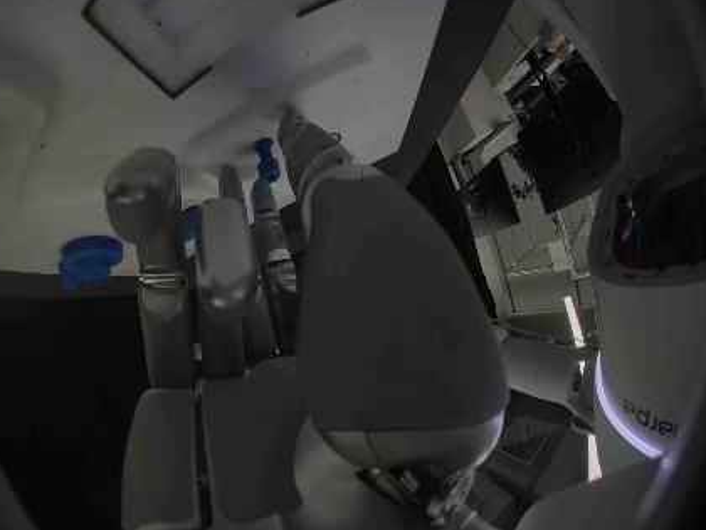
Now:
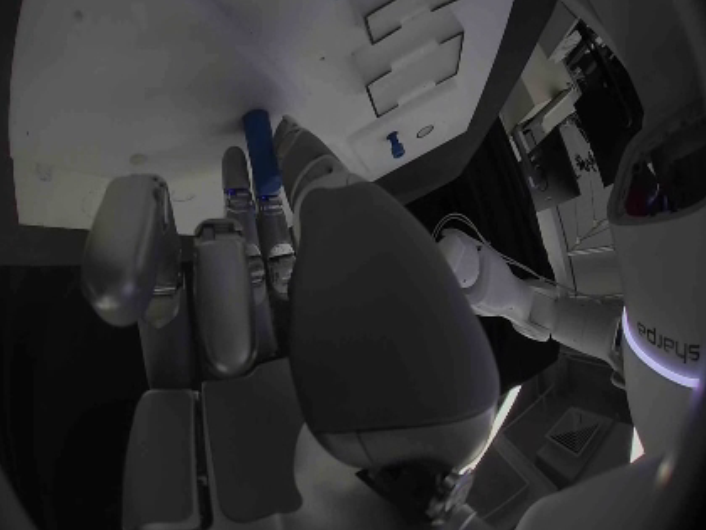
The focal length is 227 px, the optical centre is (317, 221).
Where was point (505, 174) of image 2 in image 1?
[443, 202]
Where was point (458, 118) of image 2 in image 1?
[383, 129]
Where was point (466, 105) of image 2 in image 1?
[395, 108]
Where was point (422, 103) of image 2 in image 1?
[305, 86]
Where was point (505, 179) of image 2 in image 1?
[443, 207]
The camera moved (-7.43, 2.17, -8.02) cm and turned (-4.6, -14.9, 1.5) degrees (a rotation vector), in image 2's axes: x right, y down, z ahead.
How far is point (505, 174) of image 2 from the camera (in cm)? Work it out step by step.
In image 1: (443, 202)
Lens distortion: too large to triangulate
Estimated depth ≈ 108.8 cm
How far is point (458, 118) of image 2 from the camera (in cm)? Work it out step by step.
In image 1: (383, 129)
Lens distortion: too large to triangulate
Estimated depth ≈ 24.5 cm
